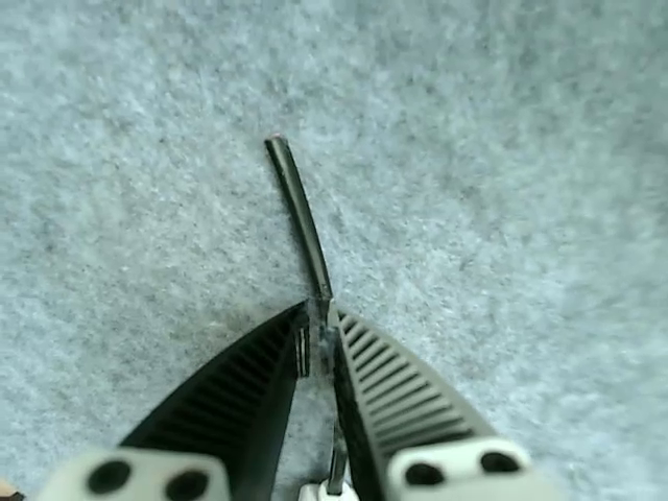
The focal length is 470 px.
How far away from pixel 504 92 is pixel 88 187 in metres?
0.107

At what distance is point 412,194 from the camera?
117 mm

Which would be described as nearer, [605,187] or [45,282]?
[605,187]

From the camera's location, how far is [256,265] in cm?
13.3

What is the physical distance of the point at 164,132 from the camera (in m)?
0.116

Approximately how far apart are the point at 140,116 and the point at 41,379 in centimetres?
11.2

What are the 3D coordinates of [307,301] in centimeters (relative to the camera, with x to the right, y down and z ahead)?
(-0.8, 1.4, 13.4)

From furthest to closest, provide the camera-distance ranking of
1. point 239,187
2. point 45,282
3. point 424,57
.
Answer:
point 45,282 > point 239,187 > point 424,57

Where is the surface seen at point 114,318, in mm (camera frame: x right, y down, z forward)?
(-70, 22, 150)

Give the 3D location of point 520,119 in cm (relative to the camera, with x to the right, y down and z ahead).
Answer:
(4.1, -2.9, 10.5)

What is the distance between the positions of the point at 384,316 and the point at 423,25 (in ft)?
0.251

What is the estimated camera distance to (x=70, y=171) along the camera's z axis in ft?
0.410

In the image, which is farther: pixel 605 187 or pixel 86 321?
pixel 86 321

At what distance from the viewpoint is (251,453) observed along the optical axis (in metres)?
0.080

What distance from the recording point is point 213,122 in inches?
4.48

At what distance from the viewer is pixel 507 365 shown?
14.0cm

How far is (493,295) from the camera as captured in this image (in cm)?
12.8

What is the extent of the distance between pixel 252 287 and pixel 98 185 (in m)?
0.049

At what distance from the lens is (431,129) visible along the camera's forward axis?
108 mm

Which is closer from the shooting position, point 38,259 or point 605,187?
point 605,187

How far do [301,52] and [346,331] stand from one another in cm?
6.5

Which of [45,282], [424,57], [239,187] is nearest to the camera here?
[424,57]

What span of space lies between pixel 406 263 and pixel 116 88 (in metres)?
0.084
